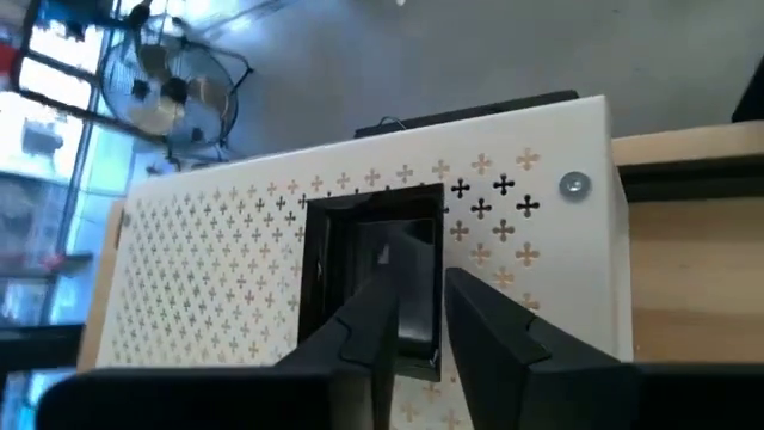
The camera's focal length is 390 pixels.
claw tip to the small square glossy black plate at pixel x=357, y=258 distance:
4.6 cm
